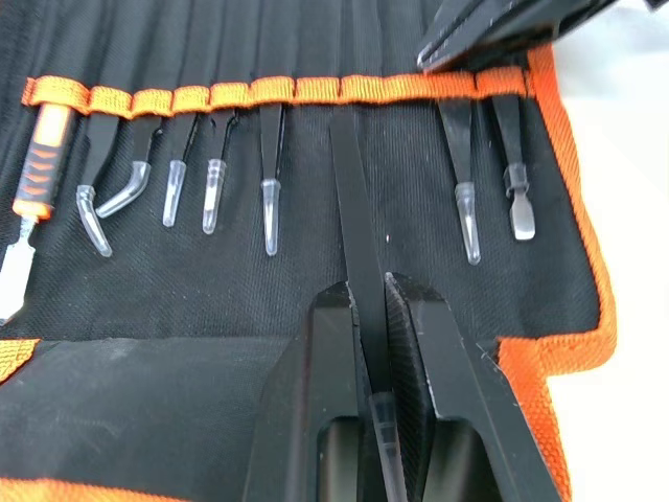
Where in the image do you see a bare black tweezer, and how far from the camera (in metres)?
(354, 200), 0.119 metres

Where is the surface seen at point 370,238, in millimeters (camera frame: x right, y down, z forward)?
(9, -3, 109)

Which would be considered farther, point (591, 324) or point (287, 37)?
point (287, 37)

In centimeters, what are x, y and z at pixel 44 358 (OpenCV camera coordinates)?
(-8.2, 3.1, 11.5)

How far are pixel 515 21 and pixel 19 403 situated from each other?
169mm

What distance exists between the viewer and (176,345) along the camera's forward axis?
113mm

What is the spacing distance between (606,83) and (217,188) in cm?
13.5

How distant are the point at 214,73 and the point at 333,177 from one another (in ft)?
0.207

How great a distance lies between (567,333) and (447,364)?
0.060m

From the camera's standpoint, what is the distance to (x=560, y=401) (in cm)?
10.1

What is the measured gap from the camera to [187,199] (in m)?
0.135

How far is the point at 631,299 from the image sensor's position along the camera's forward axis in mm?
110

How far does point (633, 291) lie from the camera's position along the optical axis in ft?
0.365

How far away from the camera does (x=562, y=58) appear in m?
0.145

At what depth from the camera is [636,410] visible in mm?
99

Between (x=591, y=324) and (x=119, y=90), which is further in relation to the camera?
(x=119, y=90)

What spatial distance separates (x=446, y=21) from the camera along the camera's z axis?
12.9 cm
